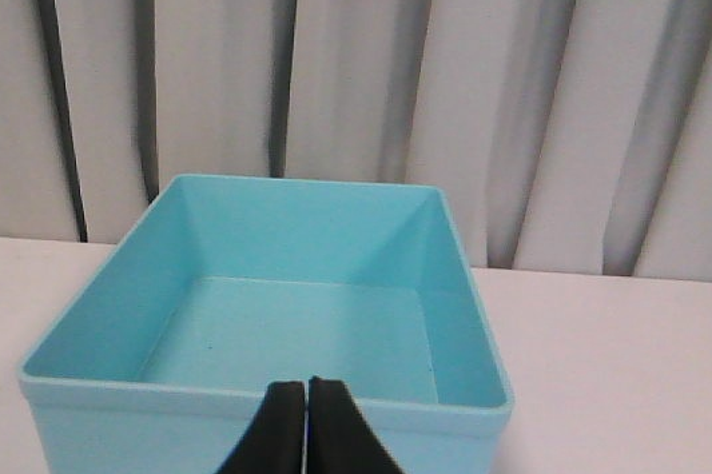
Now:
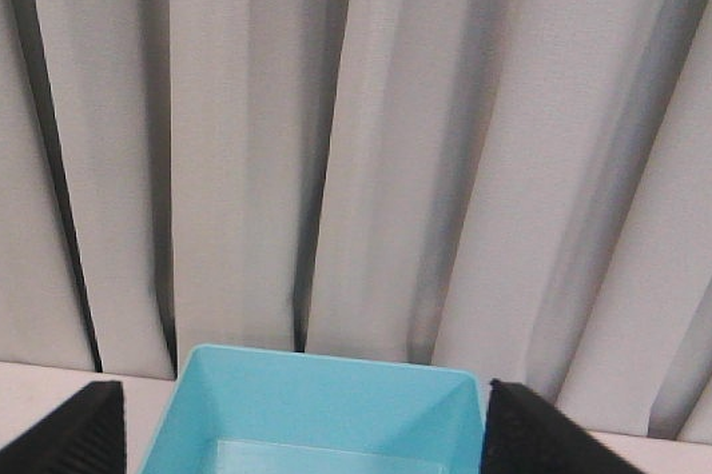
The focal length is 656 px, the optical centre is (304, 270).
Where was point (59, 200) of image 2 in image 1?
[48, 55]
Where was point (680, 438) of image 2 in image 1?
[633, 276]
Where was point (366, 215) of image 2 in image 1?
[333, 43]
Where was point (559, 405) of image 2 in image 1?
[519, 247]
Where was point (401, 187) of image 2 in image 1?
[364, 15]
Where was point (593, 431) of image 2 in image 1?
[552, 272]
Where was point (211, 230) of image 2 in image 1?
[191, 66]
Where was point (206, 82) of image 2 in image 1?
out of view
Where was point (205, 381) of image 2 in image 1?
[187, 212]
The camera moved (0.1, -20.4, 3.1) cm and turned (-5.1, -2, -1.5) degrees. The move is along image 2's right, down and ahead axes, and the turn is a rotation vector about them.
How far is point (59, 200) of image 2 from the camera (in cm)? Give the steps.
Match in image 1: (48, 55)
Lens distortion: small
With the camera's turn undone = (48, 55) rotated by (5.1, 2, 1.5) degrees = (72, -15)
Shift in y = -15 - 200 = -215 px
Pixels from centre = -15 - 270 = -285 px
Depth = (focal length * move down - pixels from centre * move ahead) / shift = (656 * (-20.4) - (-285) * 3.1) / (-215) = (-13382.4 - (-883.5)) / (-215) = -12498.9 / (-215) = 58.1 cm
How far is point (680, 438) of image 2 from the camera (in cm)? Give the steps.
Match in image 1: (633, 276)
Lens distortion: small
With the camera's turn undone = (633, 276) rotated by (5.1, 2, 1.5) degrees = (664, 226)
Shift in y = 226 - 438 = -212 px
Pixels from centre = 226 - 270 = -44 px
Depth = (focal length * move down - pixels from centre * move ahead) / shift = (656 * (-20.4) - (-44) * 3.1) / (-212) = (-13382.4 - (-136.4)) / (-212) = -13246 / (-212) = 62.5 cm
